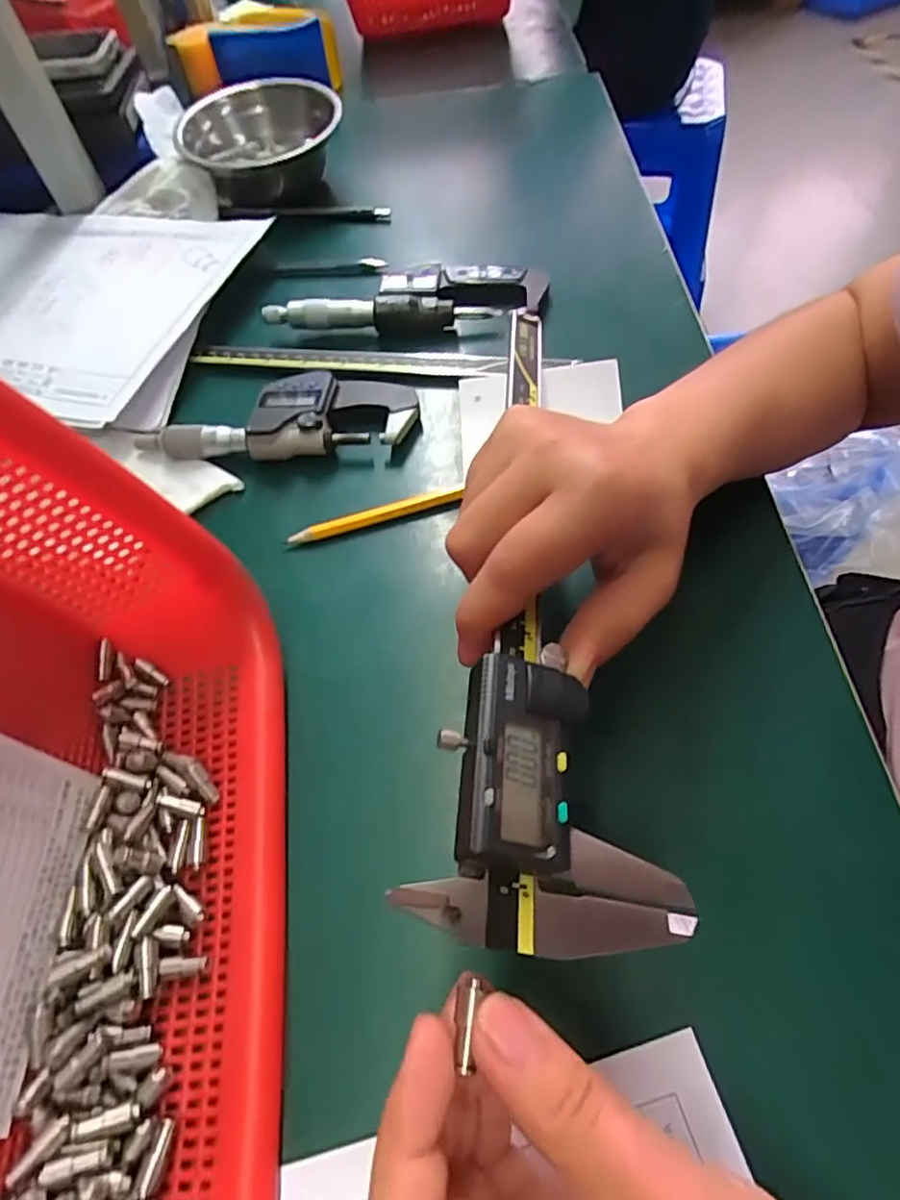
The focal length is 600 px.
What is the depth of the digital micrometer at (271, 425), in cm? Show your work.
Edge pixels: (138, 440), (420, 408)
Real size ≈ 16.3 cm
Size in pixels = √((420 - 138)² + (440 - 408)²) = 284 px
Depth = focal length × real size / size in pixels = 600 × 16.3 / 284 = 34.4 cm
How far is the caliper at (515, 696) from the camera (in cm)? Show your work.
Edge pixels: (514, 314), (681, 941)
Real size ≈ 24.0 cm
Size in pixels = √((681 - 514)² + (941 - 314)²) = 649 px
Depth = focal length × real size / size in pixels = 600 × 24.0 / 649 = 22.2 cm
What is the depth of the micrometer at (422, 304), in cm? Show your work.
Edge pixels: (263, 319), (548, 286)
Real size ≈ 19.2 cm
Size in pixels = √((548 - 263)² + (319 - 286)²) = 287 px
Depth = focal length × real size / size in pixels = 600 × 19.2 / 287 = 40.1 cm
